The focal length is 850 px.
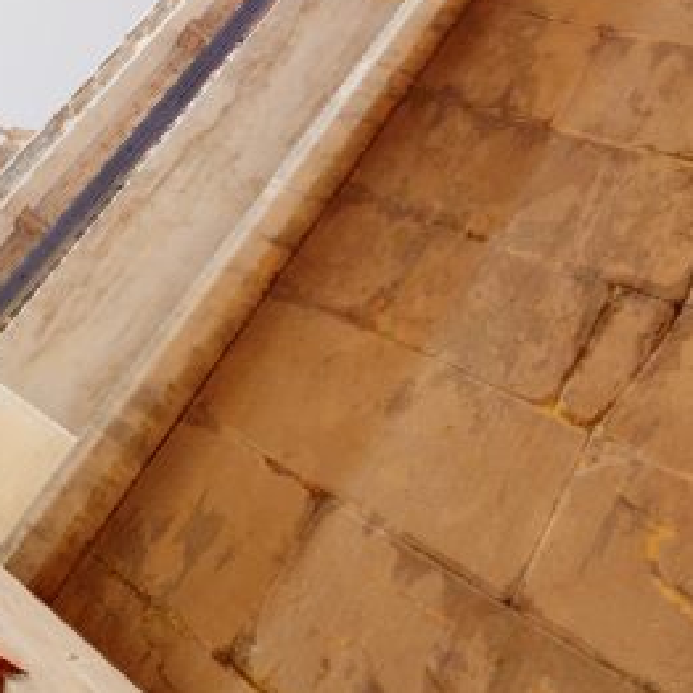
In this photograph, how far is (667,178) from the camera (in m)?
3.79

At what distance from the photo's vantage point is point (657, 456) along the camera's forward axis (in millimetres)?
3297

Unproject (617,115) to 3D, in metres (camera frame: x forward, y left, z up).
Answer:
(4.00, -1.25, 1.10)

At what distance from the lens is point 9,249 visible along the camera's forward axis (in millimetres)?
22192

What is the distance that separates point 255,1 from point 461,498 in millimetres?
3858

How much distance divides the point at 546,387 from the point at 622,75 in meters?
1.67

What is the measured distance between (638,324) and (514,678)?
1.37 meters

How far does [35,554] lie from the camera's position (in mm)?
3499

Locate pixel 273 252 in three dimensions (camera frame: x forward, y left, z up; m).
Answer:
(3.93, 0.35, 0.45)

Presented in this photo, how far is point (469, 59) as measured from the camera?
438 cm

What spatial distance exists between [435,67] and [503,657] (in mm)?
2780

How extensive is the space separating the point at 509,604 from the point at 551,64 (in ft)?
8.33

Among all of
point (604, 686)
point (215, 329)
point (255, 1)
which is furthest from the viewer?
point (255, 1)

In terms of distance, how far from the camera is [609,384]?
136 inches

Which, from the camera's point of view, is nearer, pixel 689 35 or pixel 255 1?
pixel 689 35

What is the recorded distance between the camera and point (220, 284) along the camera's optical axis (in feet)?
12.8

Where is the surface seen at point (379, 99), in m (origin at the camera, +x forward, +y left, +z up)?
(4.22, -0.17, 1.28)

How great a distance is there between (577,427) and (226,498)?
1.39 metres

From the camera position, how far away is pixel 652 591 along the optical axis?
123 inches

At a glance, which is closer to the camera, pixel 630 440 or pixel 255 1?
pixel 630 440

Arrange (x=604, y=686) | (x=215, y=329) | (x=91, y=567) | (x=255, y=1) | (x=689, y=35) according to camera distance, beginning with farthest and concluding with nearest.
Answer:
(x=255, y=1)
(x=689, y=35)
(x=215, y=329)
(x=91, y=567)
(x=604, y=686)

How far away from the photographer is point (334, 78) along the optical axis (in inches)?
191

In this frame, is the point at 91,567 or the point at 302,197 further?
the point at 302,197
